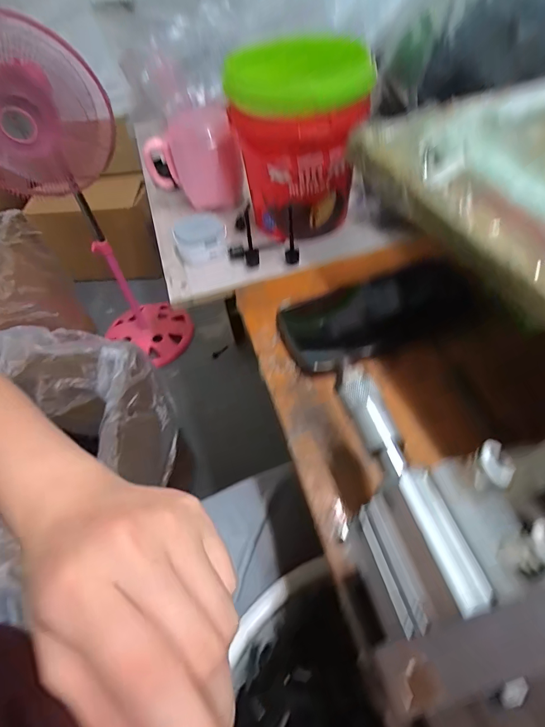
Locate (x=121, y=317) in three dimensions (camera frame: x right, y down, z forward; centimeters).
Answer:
(-52.2, -15.9, 137.7)

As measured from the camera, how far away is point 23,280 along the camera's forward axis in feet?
3.599

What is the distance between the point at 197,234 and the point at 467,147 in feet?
0.890

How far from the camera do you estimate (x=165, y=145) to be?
0.445m

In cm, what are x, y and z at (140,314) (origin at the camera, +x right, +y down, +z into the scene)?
(-46.5, -17.2, 140.3)

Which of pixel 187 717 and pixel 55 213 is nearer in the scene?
pixel 187 717

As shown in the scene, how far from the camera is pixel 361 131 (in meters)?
0.283

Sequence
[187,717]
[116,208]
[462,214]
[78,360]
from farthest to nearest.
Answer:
[116,208]
[78,360]
[462,214]
[187,717]

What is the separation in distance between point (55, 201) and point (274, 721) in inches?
56.59

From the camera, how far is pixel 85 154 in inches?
39.09

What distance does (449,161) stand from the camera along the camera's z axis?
23.2 centimetres

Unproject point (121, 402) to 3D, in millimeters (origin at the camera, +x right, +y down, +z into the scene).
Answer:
(-246, 63, 650)

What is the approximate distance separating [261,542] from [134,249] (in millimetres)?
1406

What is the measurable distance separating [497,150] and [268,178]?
216 millimetres

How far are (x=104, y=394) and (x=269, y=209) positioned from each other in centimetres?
50.8

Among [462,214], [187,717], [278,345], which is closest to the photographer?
[187,717]

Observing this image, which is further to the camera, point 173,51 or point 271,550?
point 173,51

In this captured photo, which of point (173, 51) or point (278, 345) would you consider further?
point (173, 51)

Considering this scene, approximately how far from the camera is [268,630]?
381 mm

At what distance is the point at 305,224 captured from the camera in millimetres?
420

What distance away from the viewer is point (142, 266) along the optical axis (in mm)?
1640

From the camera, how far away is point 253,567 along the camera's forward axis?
39.1cm

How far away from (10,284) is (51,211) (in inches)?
19.04
